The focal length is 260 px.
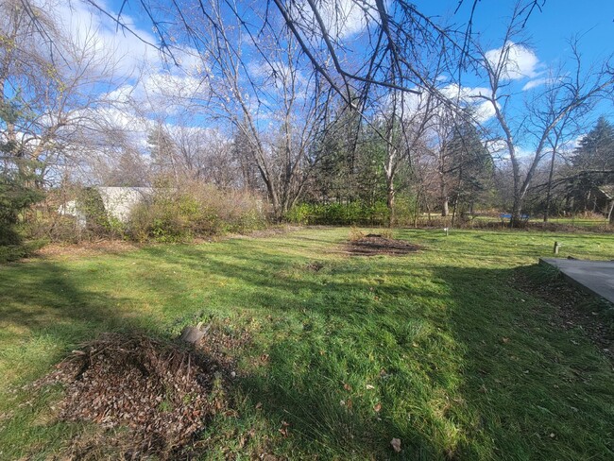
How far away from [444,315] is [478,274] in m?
2.79

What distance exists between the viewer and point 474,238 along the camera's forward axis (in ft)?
38.4

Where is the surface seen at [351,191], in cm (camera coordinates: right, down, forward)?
(374, -326, 2189)

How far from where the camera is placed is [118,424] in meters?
1.87

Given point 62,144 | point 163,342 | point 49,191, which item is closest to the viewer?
point 163,342

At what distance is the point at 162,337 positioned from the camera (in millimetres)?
2834

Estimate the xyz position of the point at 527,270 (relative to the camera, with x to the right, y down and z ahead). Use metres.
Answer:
(4.66, 0.85, 5.56)

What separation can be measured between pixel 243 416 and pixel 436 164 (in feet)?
67.4

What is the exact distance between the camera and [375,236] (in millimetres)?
11172

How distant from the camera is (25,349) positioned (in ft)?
9.00

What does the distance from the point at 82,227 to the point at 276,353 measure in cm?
871

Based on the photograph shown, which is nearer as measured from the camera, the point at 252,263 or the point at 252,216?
the point at 252,263

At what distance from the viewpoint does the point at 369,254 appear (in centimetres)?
816

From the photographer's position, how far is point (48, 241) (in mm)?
7137

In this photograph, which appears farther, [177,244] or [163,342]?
[177,244]

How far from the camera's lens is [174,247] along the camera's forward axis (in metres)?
8.84

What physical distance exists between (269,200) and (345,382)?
56.1ft

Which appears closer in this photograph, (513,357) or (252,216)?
(513,357)

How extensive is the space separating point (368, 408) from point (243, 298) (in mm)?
2628

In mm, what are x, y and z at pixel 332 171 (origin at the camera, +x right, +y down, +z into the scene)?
(1925, -4376, 19484)

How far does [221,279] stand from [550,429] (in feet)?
16.0

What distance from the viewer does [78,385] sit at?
7.10ft

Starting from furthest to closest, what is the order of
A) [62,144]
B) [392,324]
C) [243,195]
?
[243,195] > [62,144] > [392,324]
